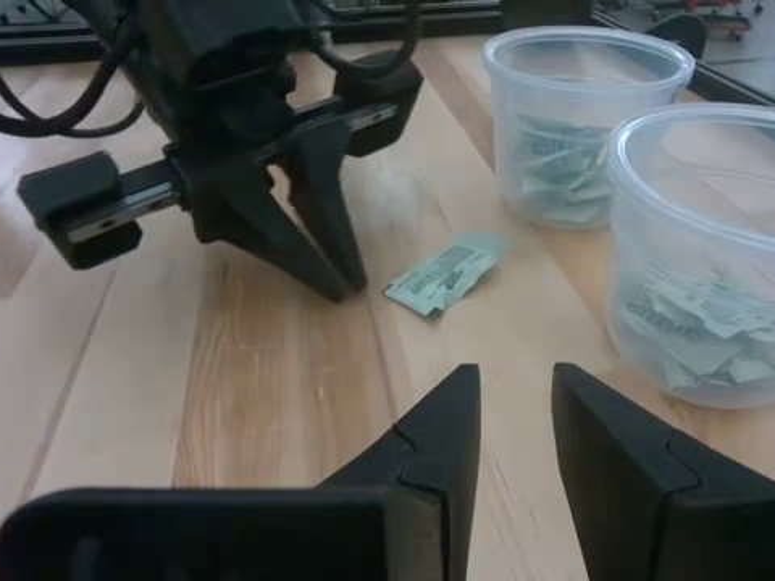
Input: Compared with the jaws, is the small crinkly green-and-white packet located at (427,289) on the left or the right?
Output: Left
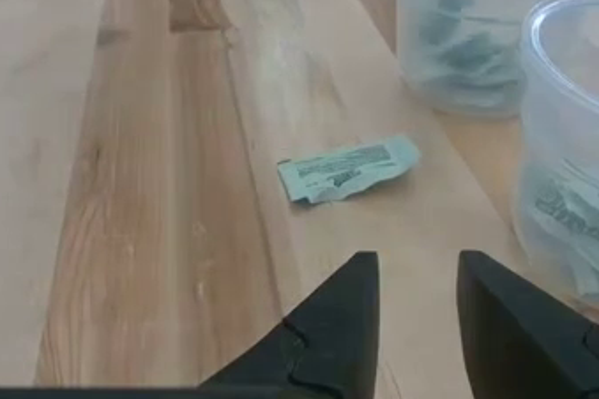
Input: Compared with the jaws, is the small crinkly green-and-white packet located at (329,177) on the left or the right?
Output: Left
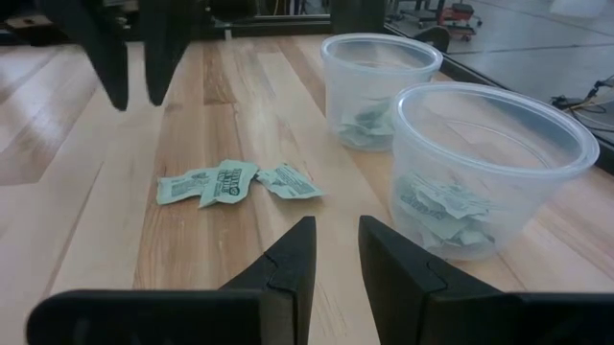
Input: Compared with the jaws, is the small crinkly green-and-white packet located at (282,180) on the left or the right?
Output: Left
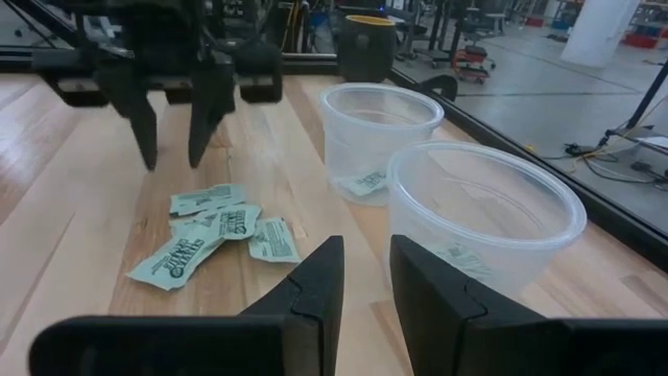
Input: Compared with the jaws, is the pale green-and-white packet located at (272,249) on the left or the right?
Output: Left
